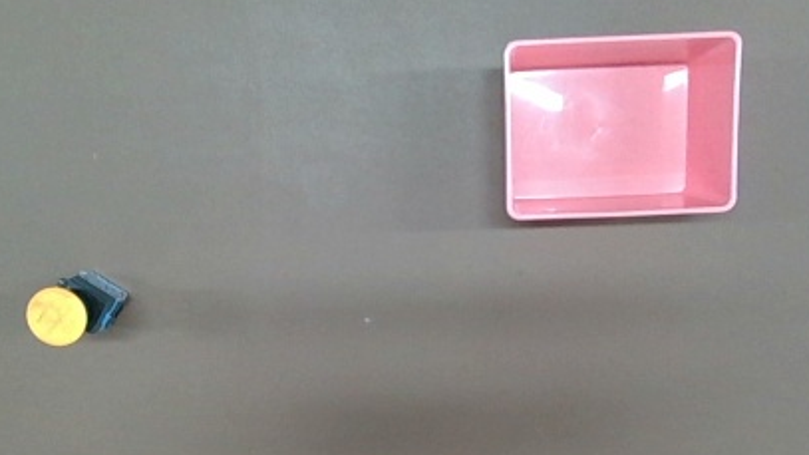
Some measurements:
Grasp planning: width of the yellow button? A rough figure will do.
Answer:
around 4 centimeters
